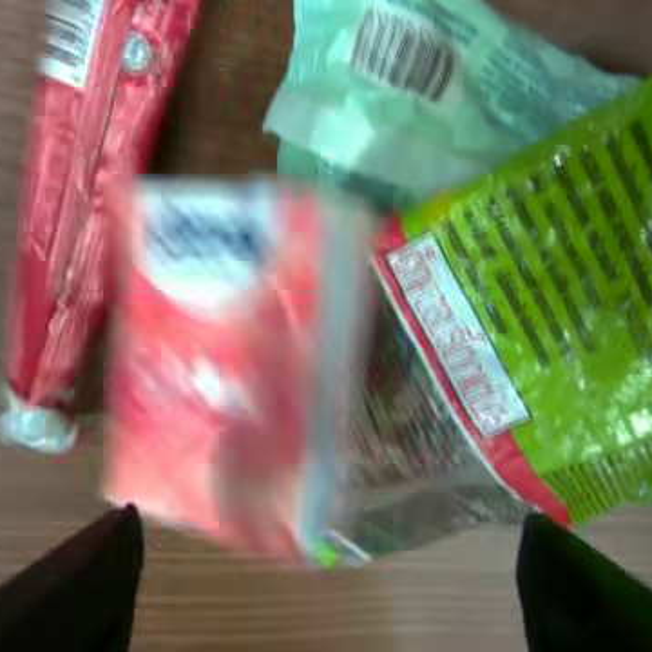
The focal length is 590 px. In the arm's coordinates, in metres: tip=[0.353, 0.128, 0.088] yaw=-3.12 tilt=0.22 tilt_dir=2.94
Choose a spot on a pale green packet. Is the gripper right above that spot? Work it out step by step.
Pale green packet: at (426, 87)
Going straight down, the gripper lands at: (297, 423)
Error right in the picture ≈ 0.037 m
Error up in the picture ≈ 0.061 m
Picture right, in the arm's axes = (cos(yaw), sin(yaw)) = (cos(-3.12), sin(-3.12)) = (-1.000, -0.022)
Picture up, in the arm's axes = (-sin(yaw), cos(yaw)) = (0.022, -1.000)
Move = error right × picture right + error up × picture up = 0.037 × (-1.000, -0.022) + 0.061 × (0.022, -1.000) = (-0.036, -0.062) m
Goal = tip + move = (0.353, 0.128) + (-0.036, -0.062) = (0.317, 0.066) m
Distance to move = √((-0.036)² + (-0.062)²) = 0.072 m
Lined up (within 0.02 m)? 0.072 ≥ 0.02, so no
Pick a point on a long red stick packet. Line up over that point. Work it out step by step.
Long red stick packet: at (115, 44)
Going straight down, the gripper lands at: (297, 423)
Error right in the picture ≈ -0.030 m
Error up in the picture ≈ 0.071 m
Picture right, in the arm's axes = (cos(yaw), sin(yaw)) = (cos(-3.12), sin(-3.12)) = (-1.000, -0.022)
Picture up, in the arm's axes = (-sin(yaw), cos(yaw)) = (0.022, -1.000)
Move = error right × picture right + error up × picture up = -0.030 × (-1.000, -0.022) + 0.071 × (0.022, -1.000) = (0.032, -0.070) m
Goal = tip + move = (0.353, 0.128) + (0.032, -0.070) = (0.385, 0.058) m
Distance to move = √(0.032² + (-0.070)²) = 0.077 m
Lined up before moving (within 0.02 m)? 0.077 ≥ 0.02, so no
